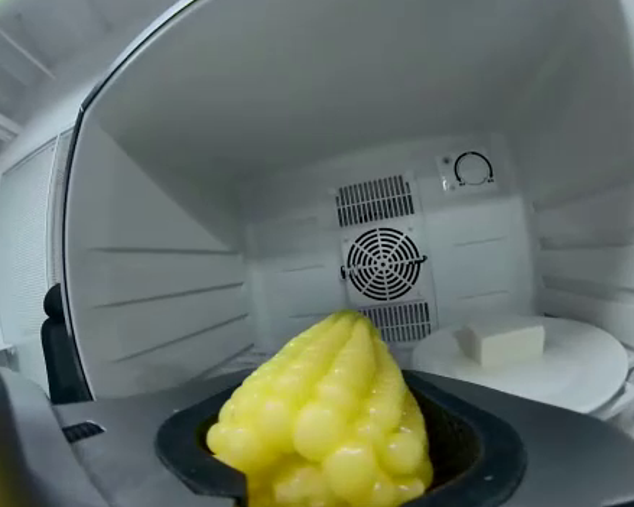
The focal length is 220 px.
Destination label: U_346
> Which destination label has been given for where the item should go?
U_346
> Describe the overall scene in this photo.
The camera looks into a pale, empty-walled compartment like the inside of a fridge, with vents and a round fan grille on its back wall. A bumpy yellow object sits in a dark holder in the foreground. To the right, a pale block rests on a round dish.
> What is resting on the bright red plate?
The plate is actually white, and a pale rectangular block is resting on it.
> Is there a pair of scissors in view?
No, there isn't.
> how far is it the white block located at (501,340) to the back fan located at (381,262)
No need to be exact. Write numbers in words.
Fourteen centimetres.
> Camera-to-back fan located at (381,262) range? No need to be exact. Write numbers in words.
Twenty-two centimetres.
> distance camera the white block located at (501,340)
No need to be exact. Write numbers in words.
Eleven centimetres.
